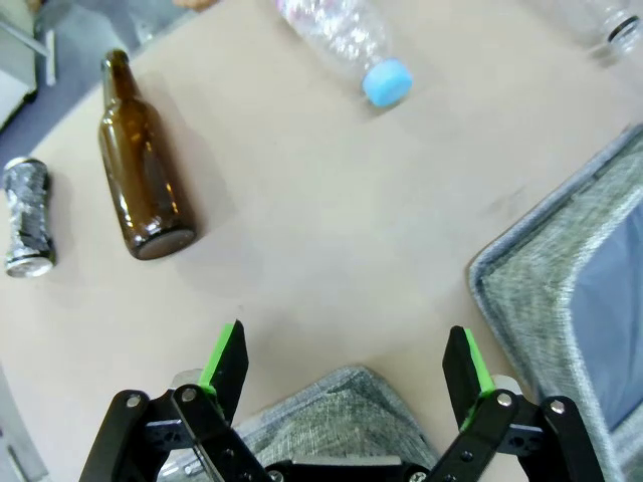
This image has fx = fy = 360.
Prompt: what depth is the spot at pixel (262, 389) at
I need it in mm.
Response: 254mm

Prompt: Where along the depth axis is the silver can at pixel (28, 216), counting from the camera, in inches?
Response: 10.5in

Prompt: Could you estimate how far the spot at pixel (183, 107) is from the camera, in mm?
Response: 282mm

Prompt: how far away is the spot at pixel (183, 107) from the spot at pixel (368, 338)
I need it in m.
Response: 0.240m

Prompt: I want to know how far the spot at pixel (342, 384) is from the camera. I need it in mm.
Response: 240mm

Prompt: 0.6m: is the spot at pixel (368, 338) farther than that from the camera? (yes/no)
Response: no

